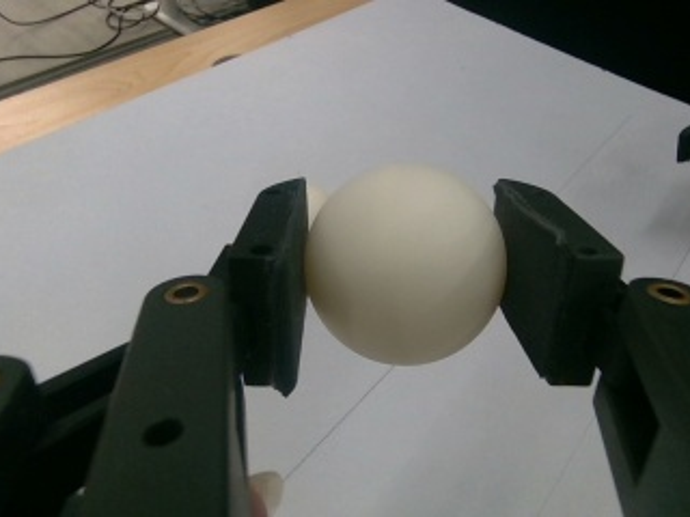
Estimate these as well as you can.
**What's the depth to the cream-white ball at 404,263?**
9.3 centimetres

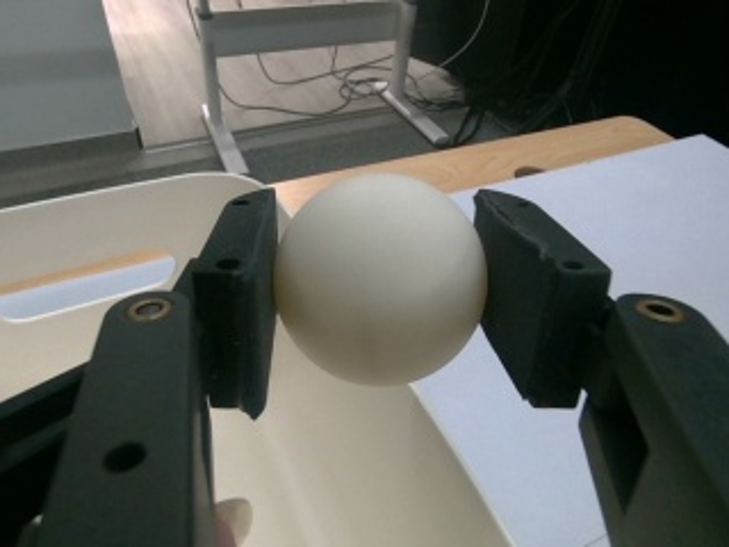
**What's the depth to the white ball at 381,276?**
9.7 centimetres

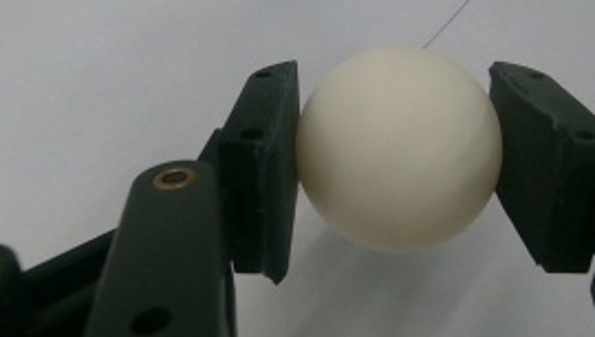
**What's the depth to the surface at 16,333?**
6.7 centimetres

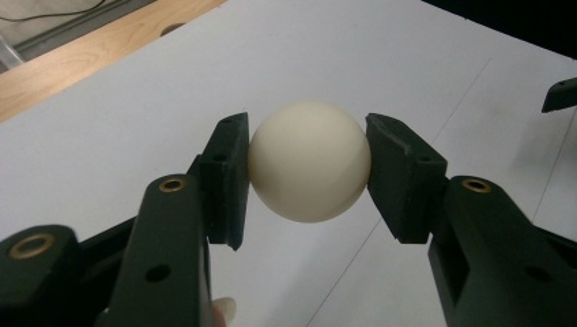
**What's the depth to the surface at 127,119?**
26.4 centimetres

